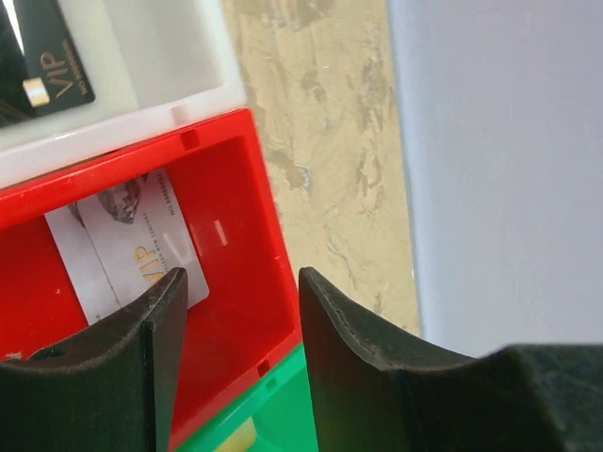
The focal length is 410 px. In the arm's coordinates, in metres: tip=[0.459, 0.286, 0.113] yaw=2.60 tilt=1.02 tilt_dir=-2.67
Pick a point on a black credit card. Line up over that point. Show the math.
Black credit card: pixel (5, 40)
Going straight down, the gripper lands at: (128, 248)
Gap right in the picture ≈ -0.056 m
Gap up in the picture ≈ 0.098 m
Picture right, in the arm's axes = (cos(yaw), sin(yaw)) = (cos(2.60), sin(2.60)) = (-0.857, 0.516)
Picture up, in the arm's axes = (-sin(yaw), cos(yaw)) = (-0.516, -0.857)
Move = gap right × picture right + gap up × picture up = -0.056 × (-0.857, 0.516) + 0.098 × (-0.516, -0.857) = (-0.003, -0.113) m
New position = tip + move = (0.459, 0.286) + (-0.003, -0.113) = (0.456, 0.173) m
Length of the move = √((-0.003)² + (-0.113)²) = 0.113 m
Lined up to begin with (within 0.02 m)? 0.113 ≥ 0.02, so no
